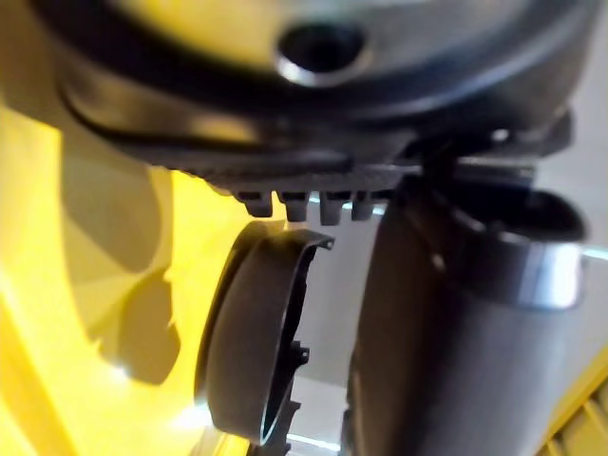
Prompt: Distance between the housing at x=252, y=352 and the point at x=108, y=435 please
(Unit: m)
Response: 0.071 metres

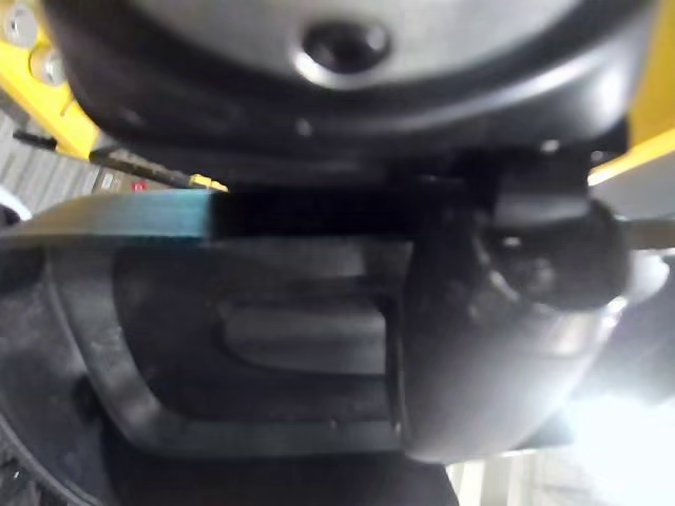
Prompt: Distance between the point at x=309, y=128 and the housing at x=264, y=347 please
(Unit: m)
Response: 0.088 metres

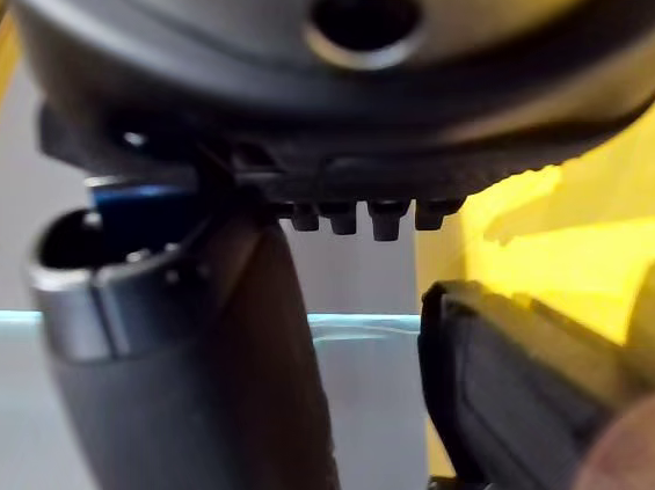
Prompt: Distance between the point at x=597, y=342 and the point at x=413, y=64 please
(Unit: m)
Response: 0.097 metres

